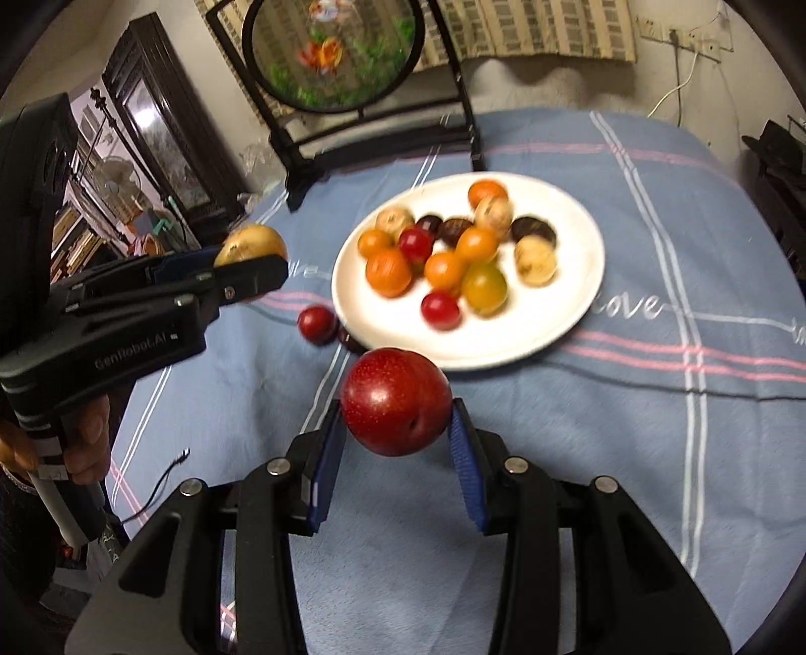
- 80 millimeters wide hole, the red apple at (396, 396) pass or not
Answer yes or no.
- Yes.
